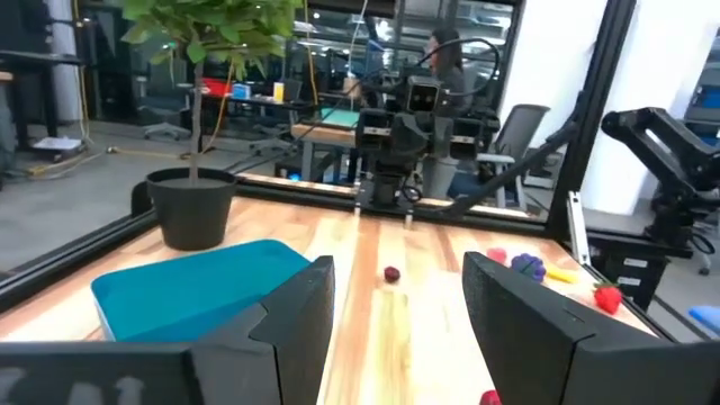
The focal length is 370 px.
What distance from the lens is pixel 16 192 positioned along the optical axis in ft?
8.97

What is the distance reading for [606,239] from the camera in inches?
30.51

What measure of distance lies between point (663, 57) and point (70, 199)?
18.682ft

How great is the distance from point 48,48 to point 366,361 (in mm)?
4642

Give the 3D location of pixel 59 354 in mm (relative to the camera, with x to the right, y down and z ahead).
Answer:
(-30, 14, 35)

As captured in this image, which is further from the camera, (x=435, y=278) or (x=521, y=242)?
(x=521, y=242)

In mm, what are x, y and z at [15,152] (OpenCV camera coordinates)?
(-2960, -457, 3063)

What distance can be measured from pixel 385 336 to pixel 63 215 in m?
2.92

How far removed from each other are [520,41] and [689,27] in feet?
5.24

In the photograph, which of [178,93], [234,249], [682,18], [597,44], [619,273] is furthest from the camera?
[178,93]

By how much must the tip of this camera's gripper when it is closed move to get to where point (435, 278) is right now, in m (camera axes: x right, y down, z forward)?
(0.098, 0.089, 0.438)

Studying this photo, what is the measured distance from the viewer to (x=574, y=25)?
12.765 feet

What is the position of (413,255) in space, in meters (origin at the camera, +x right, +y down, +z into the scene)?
(0.084, 0.084, 0.617)

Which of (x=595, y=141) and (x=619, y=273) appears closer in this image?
(x=595, y=141)

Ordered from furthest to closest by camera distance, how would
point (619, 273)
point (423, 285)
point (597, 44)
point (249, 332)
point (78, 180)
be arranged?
1. point (78, 180)
2. point (619, 273)
3. point (597, 44)
4. point (423, 285)
5. point (249, 332)

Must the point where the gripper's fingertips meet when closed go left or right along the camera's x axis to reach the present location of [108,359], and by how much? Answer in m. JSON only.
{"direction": "left", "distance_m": 0.035}

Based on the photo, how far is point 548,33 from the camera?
3.97 metres

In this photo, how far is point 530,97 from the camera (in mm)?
4116

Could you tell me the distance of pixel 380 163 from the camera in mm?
736

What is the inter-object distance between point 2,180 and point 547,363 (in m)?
3.96

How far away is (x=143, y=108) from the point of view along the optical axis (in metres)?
4.56

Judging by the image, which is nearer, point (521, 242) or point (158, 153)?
point (521, 242)

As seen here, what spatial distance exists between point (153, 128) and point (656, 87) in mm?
5884

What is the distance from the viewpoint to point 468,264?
0.10 metres

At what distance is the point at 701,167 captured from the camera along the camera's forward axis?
71.7cm

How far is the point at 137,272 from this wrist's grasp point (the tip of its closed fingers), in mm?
316

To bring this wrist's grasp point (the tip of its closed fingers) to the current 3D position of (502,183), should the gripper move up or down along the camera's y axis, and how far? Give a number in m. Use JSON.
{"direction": "up", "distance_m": 0.066}
